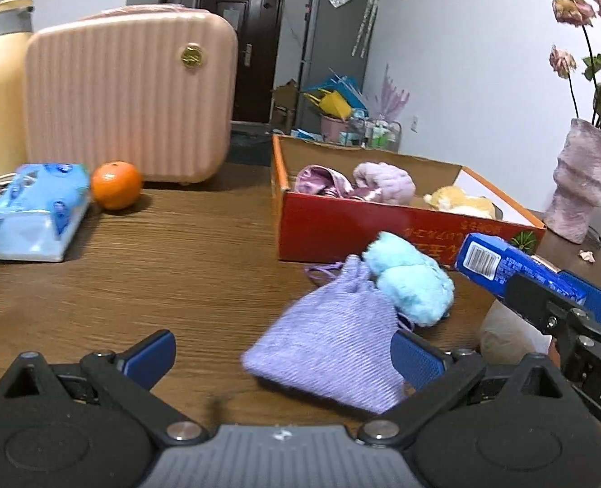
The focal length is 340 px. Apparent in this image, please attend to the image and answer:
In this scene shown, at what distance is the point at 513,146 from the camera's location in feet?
3.28

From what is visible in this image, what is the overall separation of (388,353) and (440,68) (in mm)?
1762

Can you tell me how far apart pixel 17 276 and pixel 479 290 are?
1.534 ft

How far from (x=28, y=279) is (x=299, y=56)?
4717 mm

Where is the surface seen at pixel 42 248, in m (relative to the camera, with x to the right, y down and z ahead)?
(-0.242, 0.004, 0.250)

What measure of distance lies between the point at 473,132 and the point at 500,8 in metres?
0.58

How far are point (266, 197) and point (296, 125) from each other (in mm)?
2743

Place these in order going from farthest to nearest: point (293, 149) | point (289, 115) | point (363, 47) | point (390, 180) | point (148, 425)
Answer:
point (289, 115), point (363, 47), point (293, 149), point (390, 180), point (148, 425)

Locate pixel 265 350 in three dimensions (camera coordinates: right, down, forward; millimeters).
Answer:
(-20, 62, 191)

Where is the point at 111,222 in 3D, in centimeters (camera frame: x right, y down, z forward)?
(-21.2, -2.5, 33.8)

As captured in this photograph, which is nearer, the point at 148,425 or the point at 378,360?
the point at 148,425

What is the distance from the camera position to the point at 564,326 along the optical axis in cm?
11.2

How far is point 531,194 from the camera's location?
912 mm

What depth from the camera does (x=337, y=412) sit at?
188mm

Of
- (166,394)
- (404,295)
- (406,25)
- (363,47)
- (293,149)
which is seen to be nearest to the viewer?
(166,394)

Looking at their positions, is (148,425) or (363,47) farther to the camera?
(363,47)

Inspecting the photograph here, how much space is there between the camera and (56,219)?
9.80 inches

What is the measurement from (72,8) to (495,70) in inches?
113.10

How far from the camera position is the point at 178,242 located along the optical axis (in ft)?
1.07

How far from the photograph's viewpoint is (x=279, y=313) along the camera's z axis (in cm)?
26.1

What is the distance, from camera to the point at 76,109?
34.7cm

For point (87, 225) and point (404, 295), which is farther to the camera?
point (87, 225)

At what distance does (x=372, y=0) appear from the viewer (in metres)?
2.35
